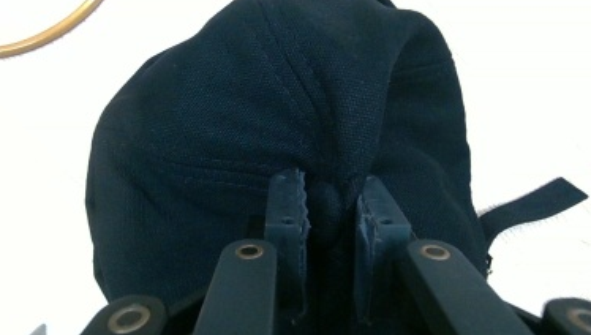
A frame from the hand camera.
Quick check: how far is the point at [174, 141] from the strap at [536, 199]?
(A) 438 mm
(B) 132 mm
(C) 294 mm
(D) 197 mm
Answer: (D)
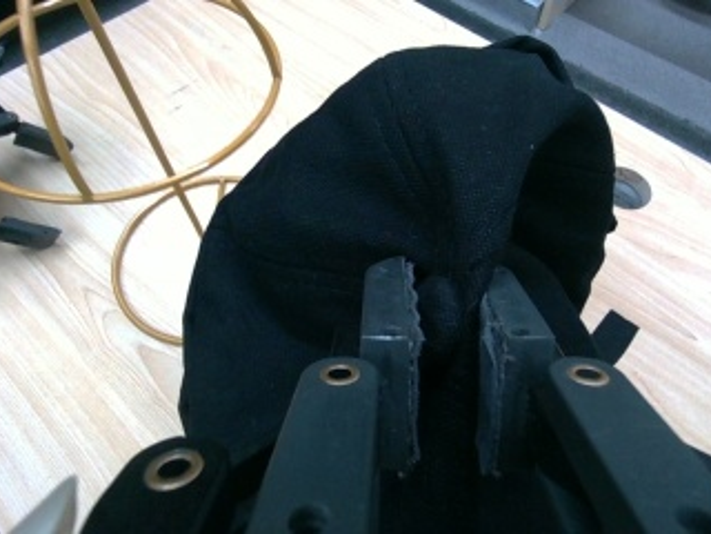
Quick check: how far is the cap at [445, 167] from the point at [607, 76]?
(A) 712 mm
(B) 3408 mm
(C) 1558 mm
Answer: (C)
